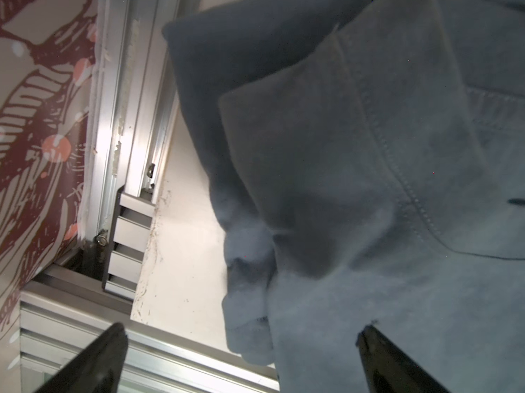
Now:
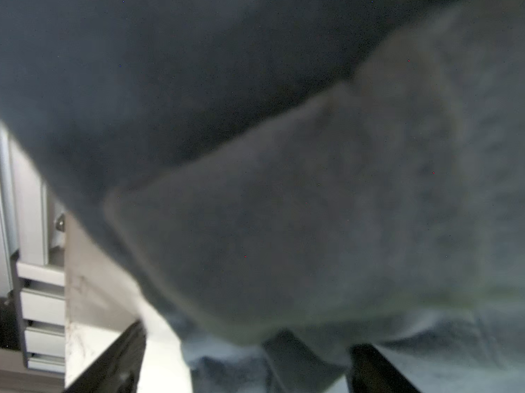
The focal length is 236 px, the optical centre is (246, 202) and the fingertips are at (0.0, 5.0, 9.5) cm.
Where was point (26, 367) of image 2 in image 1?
[103, 288]
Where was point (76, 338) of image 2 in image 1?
[154, 244]
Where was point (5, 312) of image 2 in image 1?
[88, 255]
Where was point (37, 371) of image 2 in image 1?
[110, 294]
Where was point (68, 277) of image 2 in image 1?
[160, 192]
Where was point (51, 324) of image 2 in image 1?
[129, 250]
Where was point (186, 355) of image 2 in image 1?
[226, 250]
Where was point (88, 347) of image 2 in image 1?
[159, 253]
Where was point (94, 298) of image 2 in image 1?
[172, 209]
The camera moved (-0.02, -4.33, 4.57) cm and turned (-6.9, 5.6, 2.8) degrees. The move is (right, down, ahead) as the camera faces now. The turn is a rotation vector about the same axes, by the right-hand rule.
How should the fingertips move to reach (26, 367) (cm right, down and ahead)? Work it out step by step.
Match in image 1: (103, 288)
Lens distortion: small
With the camera's turn undone = (103, 288) rotated by (6.9, -5.6, -2.8) degrees = (80, 269)
Disparity in y = 269 - 367 = -98 px
Pixels from centre = 269 - 202 = 67 px
Depth = (focal length * move down - pixels from centre * move ahead) / disparity = (236 * (-4.33) - 67 * 4.57) / (-98) = (-1021.88 - 306.19) / (-98) = -1328.07 / (-98) = 13.6 cm
Right of the camera ~ -12.7 cm
Down from the camera ~ 9.0 cm
Offset = (right, down, depth) - fingertips = (-12.7, 9.0, 13.6) - (0.0, 5.0, 9.5) = (-12.7, 4.0, 4.1) cm
Is that point where the fingertips would close? no
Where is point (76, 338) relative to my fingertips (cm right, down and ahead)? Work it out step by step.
Match in image 1: (154, 244)
Lens distortion: small
With the camera's turn undone = (154, 244) rotated by (6.9, -5.6, -2.8) degrees = (130, 221)
Disparity in y = 221 - 338 = -117 px
Pixels from centre = 221 - 202 = 19 px
Depth = (focal length * move down - pixels from centre * move ahead) / disparity = (236 * (-4.33) - 19 * 4.57) / (-117) = (-1021.88 - 86.83) / (-117) = -1108.71 / (-117) = 9.5 cm
Right of the camera ~ -6.8 cm
Down from the camera ~ 5.2 cm
Offset = (right, down, depth) - fingertips = (-6.8, 5.2, 9.5) - (0.0, 5.0, 9.5) = (-6.8, 0.2, 0.0) cm
Is that point where the fingertips would close? no
